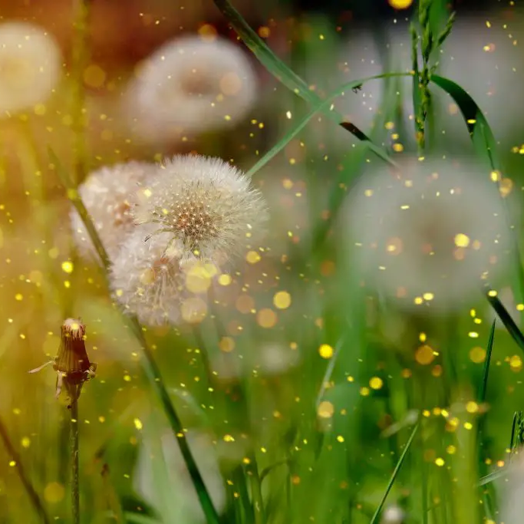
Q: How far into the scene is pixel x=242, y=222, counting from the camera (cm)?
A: about 29.3 centimetres
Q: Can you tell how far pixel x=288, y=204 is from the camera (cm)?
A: about 36.8 centimetres
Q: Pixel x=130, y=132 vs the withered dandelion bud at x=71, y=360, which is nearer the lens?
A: the withered dandelion bud at x=71, y=360
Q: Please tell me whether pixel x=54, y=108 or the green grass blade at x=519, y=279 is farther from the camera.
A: pixel x=54, y=108
